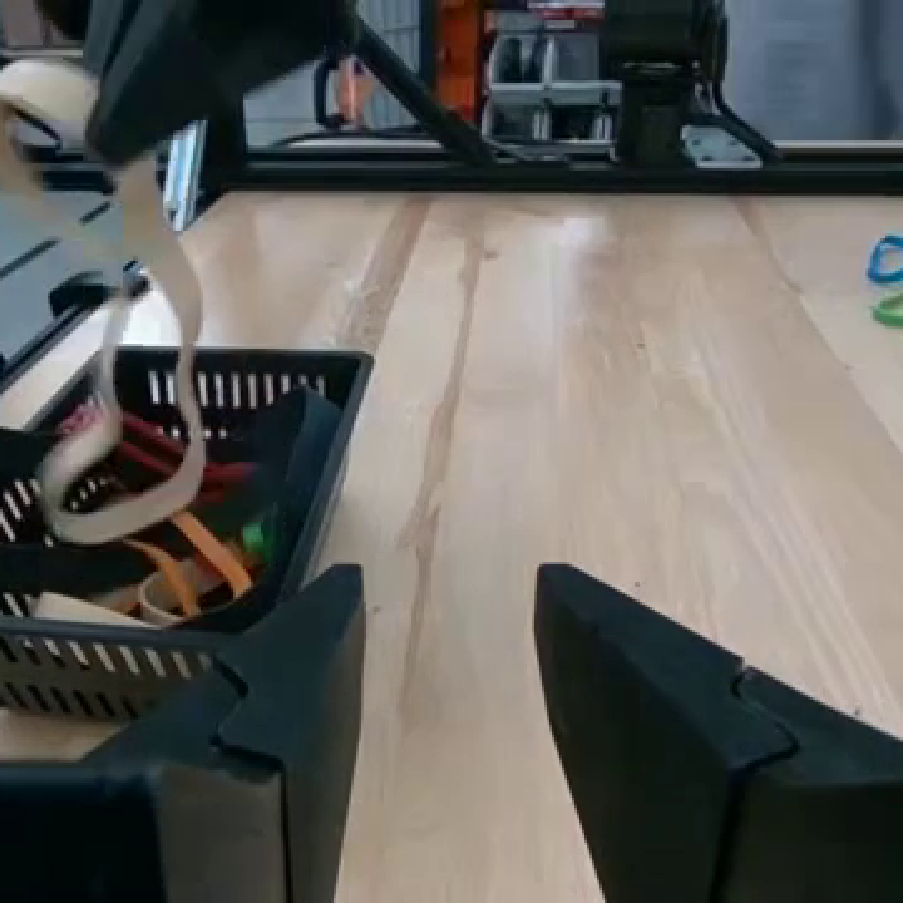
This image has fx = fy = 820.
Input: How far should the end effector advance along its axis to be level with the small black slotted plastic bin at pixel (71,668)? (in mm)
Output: ~82 millimetres
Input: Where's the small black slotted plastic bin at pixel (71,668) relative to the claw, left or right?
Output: left
